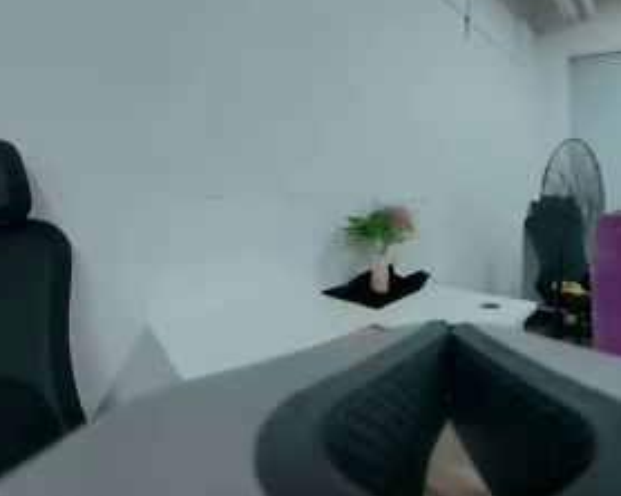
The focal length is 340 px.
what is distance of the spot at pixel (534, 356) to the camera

Around 7.8 cm.

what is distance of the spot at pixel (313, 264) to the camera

Around 117.3 cm.

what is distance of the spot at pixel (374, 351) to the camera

Around 9.7 cm.

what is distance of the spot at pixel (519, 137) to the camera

Around 201.5 cm.

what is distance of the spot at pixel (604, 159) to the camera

Around 187.0 cm.

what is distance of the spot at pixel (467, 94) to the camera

Around 156.0 cm.

